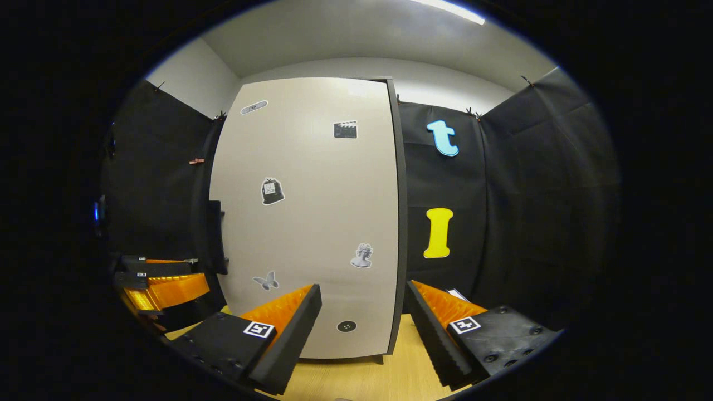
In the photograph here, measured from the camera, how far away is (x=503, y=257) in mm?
720

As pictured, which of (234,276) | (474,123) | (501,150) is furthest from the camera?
(474,123)

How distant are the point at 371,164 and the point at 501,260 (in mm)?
996

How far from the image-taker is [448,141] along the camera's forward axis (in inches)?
35.78

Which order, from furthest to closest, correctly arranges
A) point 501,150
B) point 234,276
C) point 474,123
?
point 474,123 > point 501,150 > point 234,276

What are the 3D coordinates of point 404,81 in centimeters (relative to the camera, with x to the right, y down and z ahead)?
(34.8, -105.2, 101.5)

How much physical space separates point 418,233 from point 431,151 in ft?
1.685

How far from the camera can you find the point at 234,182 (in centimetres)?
27.6

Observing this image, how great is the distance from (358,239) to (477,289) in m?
1.082

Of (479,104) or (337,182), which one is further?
(479,104)

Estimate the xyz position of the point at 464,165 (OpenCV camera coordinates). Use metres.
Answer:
(0.625, -0.259, 0.900)

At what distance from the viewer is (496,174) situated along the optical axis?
82.4cm

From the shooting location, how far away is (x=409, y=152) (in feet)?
2.923

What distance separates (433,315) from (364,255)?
0.696 feet

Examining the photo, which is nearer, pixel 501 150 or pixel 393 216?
pixel 393 216

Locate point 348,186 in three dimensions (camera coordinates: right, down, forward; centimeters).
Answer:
(-1.6, -3.4, 29.9)

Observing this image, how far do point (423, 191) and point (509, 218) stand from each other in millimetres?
544

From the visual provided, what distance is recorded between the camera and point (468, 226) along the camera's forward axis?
889mm

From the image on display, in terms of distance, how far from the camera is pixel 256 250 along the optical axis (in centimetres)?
27.3

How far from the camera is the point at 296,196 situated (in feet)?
0.944

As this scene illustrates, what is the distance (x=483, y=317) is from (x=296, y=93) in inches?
18.31

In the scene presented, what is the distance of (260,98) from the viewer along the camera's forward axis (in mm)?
291

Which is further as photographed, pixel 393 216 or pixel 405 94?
pixel 405 94
